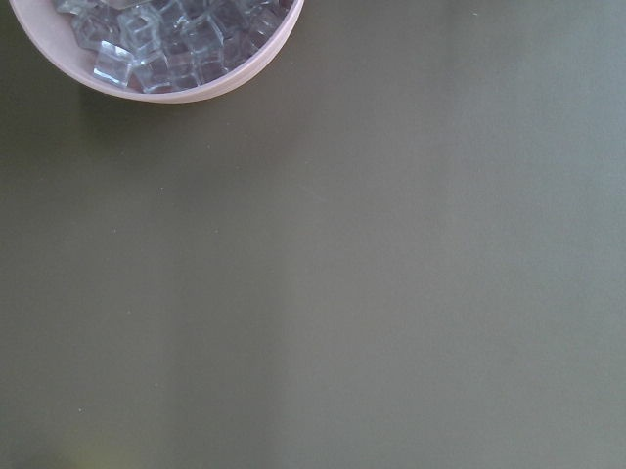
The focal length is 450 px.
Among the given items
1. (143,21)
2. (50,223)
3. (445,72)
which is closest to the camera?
(143,21)

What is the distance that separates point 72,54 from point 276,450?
0.339m

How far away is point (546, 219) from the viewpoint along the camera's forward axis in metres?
0.358

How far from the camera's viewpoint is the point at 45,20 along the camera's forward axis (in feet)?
0.990

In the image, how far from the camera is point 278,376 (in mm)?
375

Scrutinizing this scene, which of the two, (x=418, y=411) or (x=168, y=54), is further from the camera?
(x=418, y=411)

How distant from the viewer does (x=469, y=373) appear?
0.365 meters

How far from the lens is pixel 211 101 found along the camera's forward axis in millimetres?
373

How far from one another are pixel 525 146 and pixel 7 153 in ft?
1.409

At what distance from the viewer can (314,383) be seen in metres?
0.373

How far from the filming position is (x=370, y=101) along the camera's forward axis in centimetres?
36.4

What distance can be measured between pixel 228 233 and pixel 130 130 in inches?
4.67

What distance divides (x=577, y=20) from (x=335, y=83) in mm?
194

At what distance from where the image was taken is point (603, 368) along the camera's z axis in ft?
1.174

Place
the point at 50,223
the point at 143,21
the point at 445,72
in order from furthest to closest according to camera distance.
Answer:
1. the point at 50,223
2. the point at 445,72
3. the point at 143,21

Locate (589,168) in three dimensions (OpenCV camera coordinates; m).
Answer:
(0.216, -0.051, 0.355)

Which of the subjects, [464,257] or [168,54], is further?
[464,257]

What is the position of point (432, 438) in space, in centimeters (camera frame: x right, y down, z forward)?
(9.6, 16.7, 36.8)

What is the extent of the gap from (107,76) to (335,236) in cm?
20.3

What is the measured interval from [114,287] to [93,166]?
0.340 feet

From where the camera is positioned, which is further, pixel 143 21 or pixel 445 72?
pixel 445 72

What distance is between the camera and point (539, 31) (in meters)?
0.354

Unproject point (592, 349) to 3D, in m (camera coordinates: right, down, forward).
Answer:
(0.221, 0.092, 0.358)
